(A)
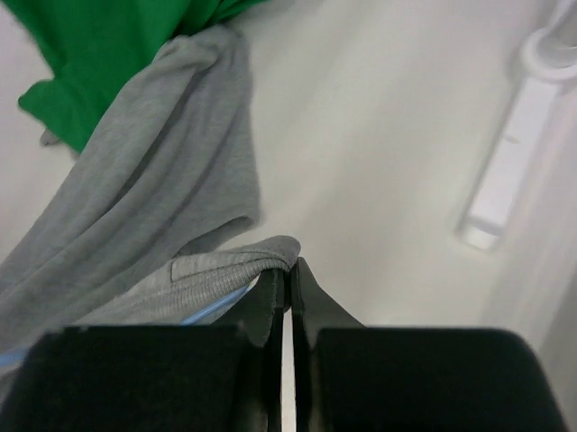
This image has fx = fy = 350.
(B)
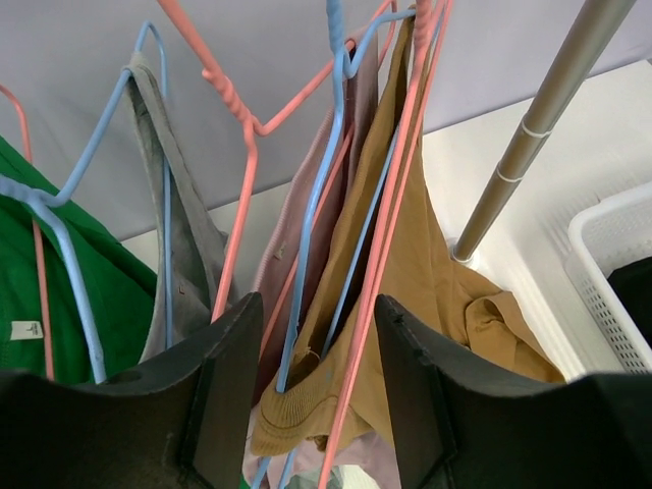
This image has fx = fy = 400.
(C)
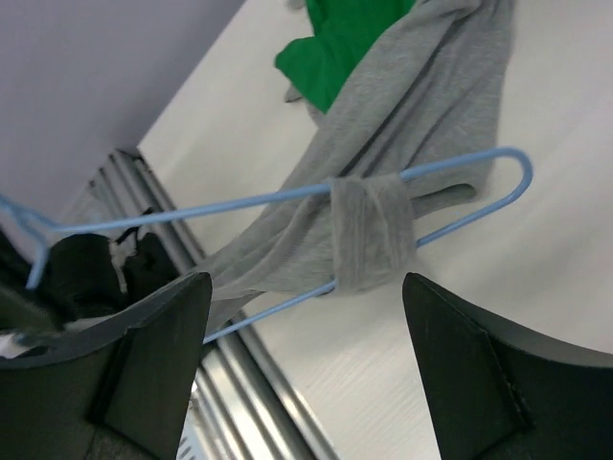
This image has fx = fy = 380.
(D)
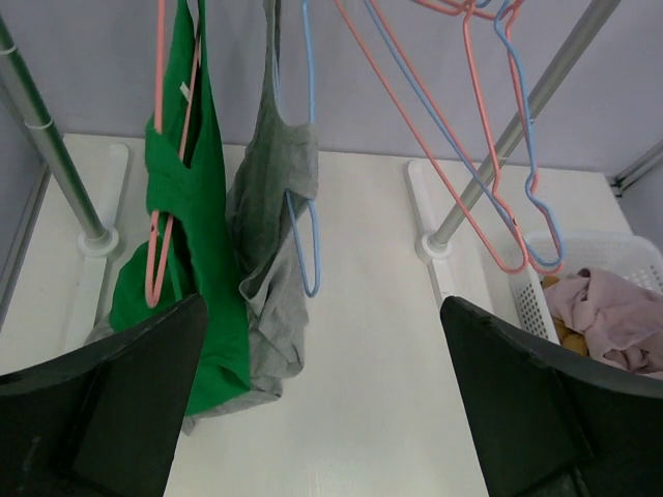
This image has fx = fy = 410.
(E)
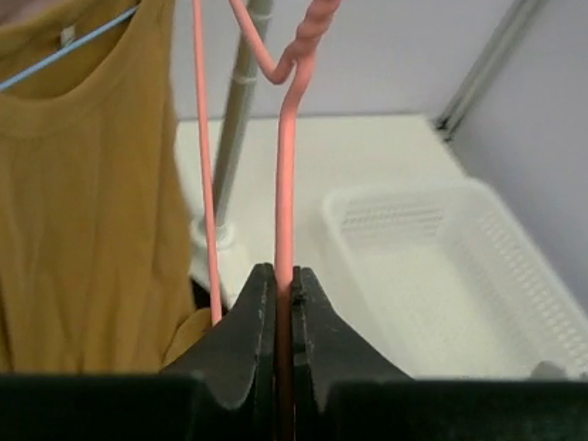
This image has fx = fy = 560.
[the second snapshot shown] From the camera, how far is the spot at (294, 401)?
Around 7.7 inches.

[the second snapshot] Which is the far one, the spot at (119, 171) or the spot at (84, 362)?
The spot at (119, 171) is the farther one.

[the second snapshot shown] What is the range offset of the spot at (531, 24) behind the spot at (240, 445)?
15.9 inches, approximately.

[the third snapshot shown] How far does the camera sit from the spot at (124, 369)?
It's about 3.3 inches away.

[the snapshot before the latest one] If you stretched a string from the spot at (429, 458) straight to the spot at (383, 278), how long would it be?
They're about 10.8 inches apart.

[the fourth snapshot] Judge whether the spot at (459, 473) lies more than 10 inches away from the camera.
yes

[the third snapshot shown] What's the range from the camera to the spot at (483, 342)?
3.3 inches from the camera.

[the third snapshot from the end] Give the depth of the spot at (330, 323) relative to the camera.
I'd estimate 13.9 inches.

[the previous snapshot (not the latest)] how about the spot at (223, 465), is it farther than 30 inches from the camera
no

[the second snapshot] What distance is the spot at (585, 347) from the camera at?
It's roughly 20.2 inches from the lens.

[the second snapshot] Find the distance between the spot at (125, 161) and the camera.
The spot at (125, 161) sits about 18.5 inches away.

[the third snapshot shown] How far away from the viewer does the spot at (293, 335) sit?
Roughly 14.5 inches from the viewpoint.

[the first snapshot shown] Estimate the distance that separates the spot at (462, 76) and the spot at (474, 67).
~0.6 inches

